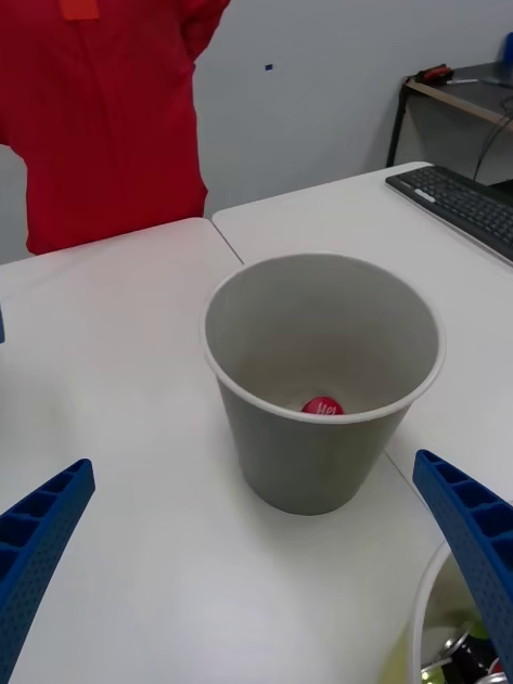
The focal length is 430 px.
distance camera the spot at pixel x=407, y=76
Estimated at 187.7cm.
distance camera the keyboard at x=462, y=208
Estimated at 90.3cm.
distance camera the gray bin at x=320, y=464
Estimated at 36.0cm.
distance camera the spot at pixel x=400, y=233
Estimated at 86.8cm.
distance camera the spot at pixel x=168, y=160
Estimated at 82.6cm.
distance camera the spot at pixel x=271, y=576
Estimated at 43.1cm.
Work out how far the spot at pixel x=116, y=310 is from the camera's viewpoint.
Roughly 71.2cm.
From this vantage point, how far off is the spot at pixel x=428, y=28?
Close to 177.9cm.
